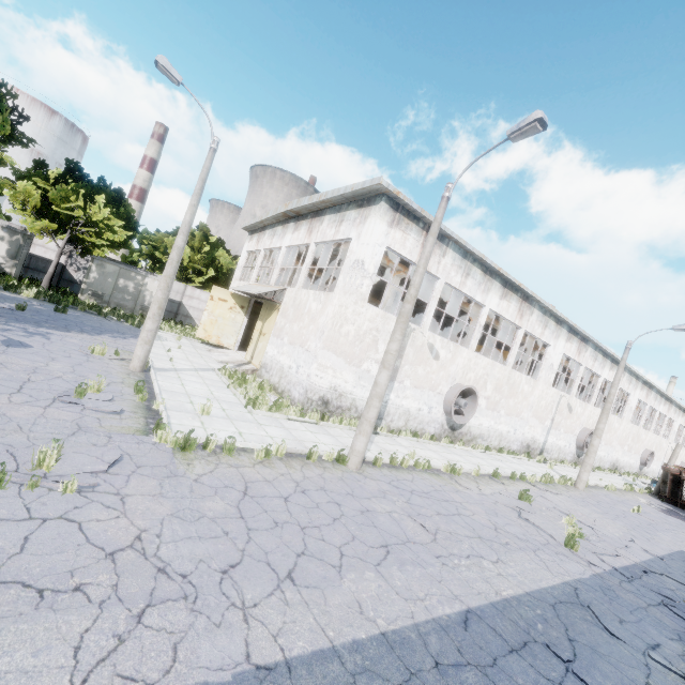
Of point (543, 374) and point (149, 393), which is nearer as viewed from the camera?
point (149, 393)

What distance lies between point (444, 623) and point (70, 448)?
692 cm

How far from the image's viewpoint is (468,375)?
19.4 meters

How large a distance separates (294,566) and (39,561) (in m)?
3.15

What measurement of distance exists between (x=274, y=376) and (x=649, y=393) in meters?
40.8

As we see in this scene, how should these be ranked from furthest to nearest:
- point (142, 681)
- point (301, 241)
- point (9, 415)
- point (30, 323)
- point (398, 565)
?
point (301, 241) > point (30, 323) > point (9, 415) > point (398, 565) > point (142, 681)

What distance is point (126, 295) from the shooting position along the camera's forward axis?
86.6 ft

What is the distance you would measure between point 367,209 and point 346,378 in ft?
24.4

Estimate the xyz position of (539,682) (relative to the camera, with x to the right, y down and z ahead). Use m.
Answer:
(2.66, 4.58, 4.61)

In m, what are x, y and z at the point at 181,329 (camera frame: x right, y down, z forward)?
(-12.66, -1.05, 26.92)

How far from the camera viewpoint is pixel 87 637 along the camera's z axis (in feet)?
10.7

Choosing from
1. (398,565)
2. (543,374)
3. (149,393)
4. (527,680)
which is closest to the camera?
(527,680)

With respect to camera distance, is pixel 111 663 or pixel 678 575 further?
pixel 678 575

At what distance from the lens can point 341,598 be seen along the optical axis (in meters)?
4.87

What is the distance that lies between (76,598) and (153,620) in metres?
0.82

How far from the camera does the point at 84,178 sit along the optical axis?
27.5 m

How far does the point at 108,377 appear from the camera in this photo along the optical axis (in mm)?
10734

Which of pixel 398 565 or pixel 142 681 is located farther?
pixel 398 565

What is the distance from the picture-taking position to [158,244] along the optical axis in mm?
31594

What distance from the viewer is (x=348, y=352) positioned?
48.4 ft

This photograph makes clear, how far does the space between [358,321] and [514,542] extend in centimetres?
924

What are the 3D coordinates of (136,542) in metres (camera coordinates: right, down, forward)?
(-2.77, 2.68, 4.60)

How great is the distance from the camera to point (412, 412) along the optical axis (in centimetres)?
1758
